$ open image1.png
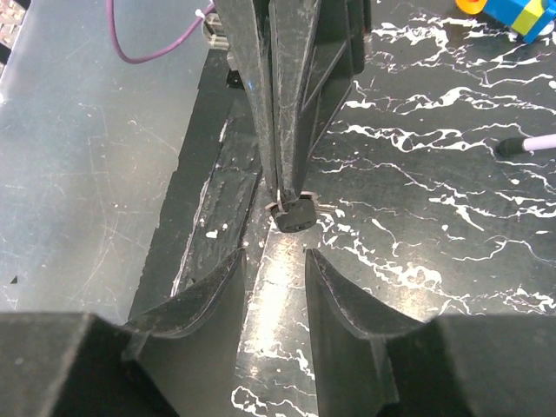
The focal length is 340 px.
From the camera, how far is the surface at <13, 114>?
about 0.561 m
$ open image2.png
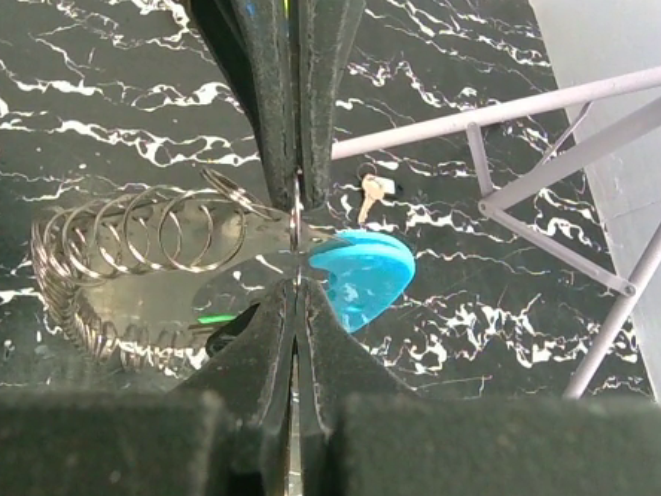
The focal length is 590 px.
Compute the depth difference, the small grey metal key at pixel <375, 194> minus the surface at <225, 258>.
about 0.385 m
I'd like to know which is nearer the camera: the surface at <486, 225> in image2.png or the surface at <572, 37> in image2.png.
the surface at <486, 225> in image2.png
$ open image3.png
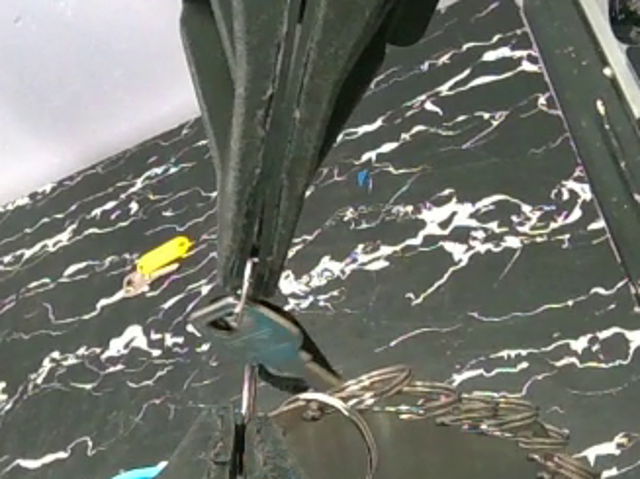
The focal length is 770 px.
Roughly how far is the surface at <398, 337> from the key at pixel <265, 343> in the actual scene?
about 0.328 m
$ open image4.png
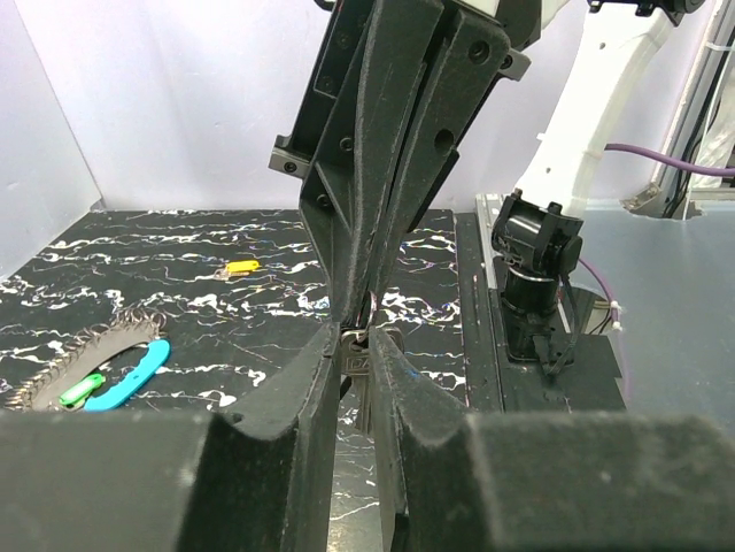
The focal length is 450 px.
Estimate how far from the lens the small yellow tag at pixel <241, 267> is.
about 0.684 m
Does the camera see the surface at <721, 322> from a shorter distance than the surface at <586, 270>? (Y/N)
Y
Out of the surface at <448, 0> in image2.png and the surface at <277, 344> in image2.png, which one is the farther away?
the surface at <448, 0> in image2.png
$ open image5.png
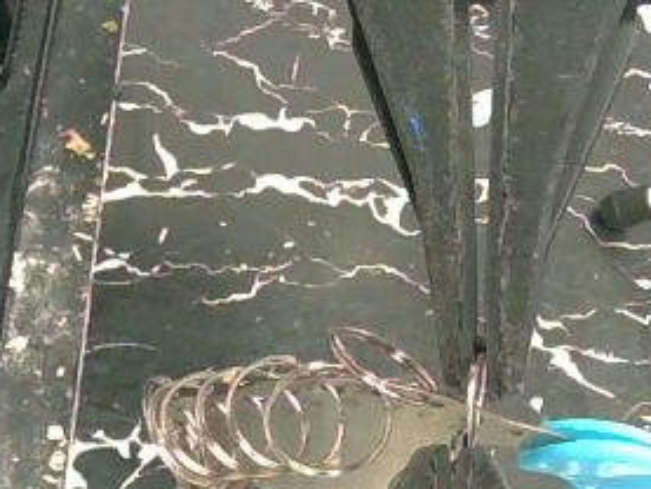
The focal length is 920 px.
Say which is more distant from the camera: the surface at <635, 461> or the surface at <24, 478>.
the surface at <24, 478>
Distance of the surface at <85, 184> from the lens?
about 0.435 m
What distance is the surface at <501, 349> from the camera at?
about 0.145 m
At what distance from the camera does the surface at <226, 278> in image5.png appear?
about 0.413 m
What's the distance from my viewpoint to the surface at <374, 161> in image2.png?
about 0.559 m
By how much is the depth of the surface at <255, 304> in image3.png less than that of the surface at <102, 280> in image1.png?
0.305 m
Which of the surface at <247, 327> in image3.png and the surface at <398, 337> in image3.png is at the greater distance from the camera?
the surface at <398, 337> in image3.png
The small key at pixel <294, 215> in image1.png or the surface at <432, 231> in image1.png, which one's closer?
the small key at pixel <294, 215> in image1.png
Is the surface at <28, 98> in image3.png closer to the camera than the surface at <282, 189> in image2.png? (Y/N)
N
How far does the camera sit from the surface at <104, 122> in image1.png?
about 0.514 m
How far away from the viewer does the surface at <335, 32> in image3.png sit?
about 0.144 m
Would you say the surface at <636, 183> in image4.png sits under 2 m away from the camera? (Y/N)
Y
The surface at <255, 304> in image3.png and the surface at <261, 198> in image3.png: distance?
about 0.023 m
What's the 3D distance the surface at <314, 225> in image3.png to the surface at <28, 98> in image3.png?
about 0.369 m
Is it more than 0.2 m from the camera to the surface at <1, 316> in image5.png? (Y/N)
Y
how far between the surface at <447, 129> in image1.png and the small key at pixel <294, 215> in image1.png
about 0.326 m
